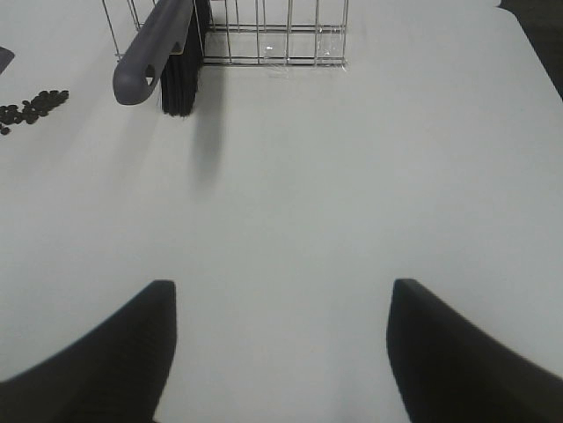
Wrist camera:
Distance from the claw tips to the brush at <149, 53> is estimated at 115 mm.
